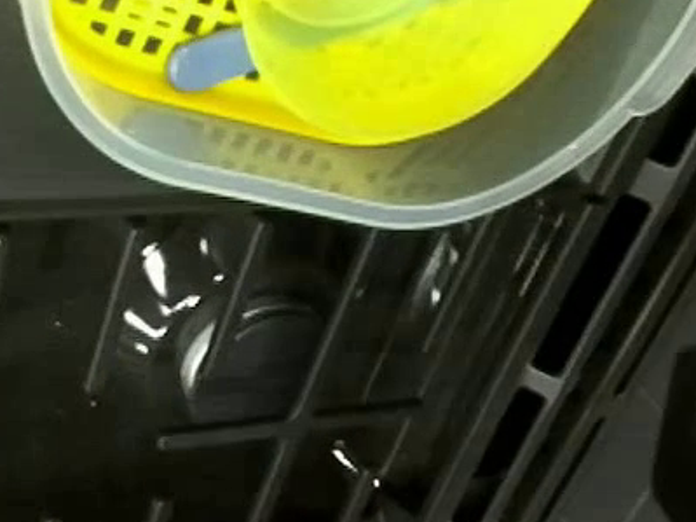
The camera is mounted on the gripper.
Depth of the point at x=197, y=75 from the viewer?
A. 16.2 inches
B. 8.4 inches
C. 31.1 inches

A. 16.2 inches

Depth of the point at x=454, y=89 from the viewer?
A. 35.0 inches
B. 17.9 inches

B. 17.9 inches

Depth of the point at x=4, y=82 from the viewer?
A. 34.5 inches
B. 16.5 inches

B. 16.5 inches

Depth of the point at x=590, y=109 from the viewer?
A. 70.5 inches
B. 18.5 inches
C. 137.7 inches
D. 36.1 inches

B. 18.5 inches

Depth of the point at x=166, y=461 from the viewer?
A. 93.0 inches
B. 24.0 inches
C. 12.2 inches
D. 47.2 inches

B. 24.0 inches

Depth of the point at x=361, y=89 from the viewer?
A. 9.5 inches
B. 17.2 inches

B. 17.2 inches

